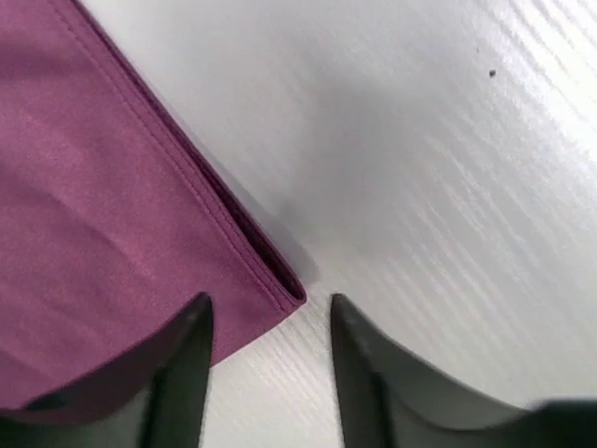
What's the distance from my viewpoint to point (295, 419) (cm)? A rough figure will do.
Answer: It's about 19 centimeters away.
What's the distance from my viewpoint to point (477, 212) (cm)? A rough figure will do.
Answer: It's about 15 centimeters away.
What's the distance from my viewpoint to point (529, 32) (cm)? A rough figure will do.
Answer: It's about 14 centimeters away.
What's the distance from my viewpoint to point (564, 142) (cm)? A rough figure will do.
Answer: It's about 14 centimeters away.
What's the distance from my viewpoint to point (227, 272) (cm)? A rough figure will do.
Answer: It's about 18 centimeters away.
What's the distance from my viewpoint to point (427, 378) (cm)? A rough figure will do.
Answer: It's about 9 centimeters away.
